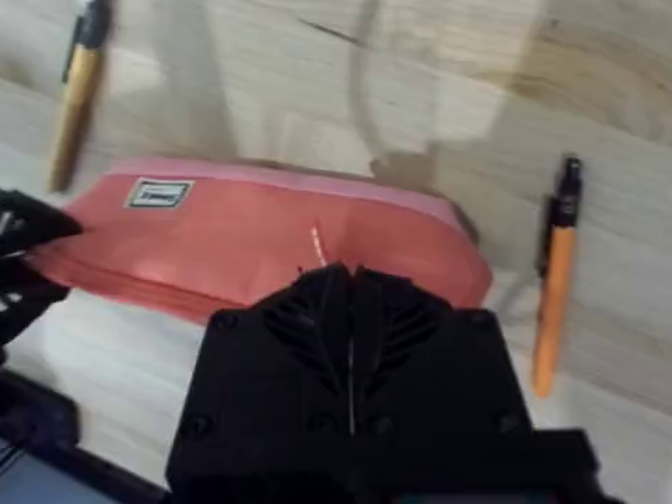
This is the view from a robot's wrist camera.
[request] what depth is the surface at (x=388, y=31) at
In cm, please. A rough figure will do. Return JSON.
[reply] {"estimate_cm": 24}
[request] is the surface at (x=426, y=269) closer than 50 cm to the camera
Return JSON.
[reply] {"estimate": true}
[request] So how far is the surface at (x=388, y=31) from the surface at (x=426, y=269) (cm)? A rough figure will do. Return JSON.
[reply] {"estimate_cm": 11}
